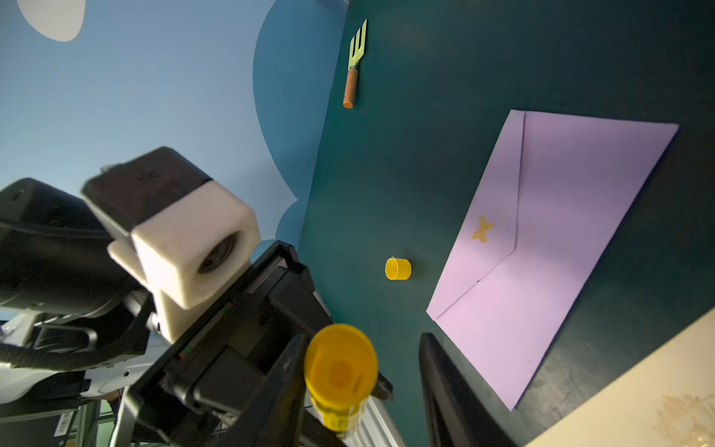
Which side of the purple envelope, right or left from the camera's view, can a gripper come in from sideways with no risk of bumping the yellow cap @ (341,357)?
right
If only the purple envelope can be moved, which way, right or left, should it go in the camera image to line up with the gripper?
left
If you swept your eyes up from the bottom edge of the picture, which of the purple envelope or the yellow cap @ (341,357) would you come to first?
the yellow cap
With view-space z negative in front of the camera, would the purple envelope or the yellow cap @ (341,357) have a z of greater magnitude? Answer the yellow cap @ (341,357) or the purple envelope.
the purple envelope
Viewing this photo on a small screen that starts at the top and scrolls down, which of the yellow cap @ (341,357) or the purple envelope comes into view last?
the yellow cap
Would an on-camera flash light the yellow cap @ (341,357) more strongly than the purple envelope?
yes
